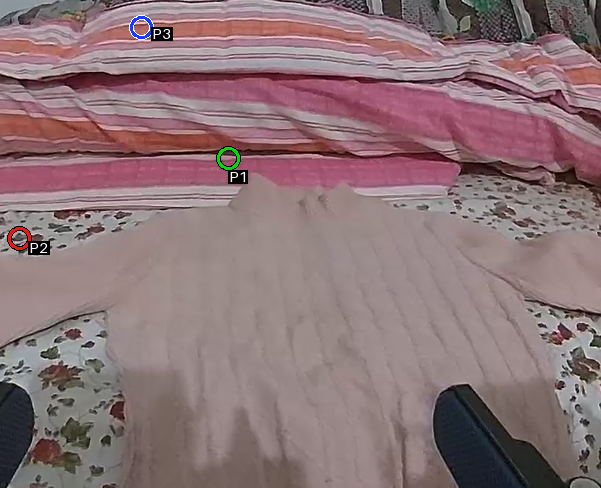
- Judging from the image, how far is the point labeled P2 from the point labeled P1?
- Approximately 291 mm.
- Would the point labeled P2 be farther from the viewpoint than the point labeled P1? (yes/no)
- No.
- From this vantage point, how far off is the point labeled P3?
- Approximately 571 mm.
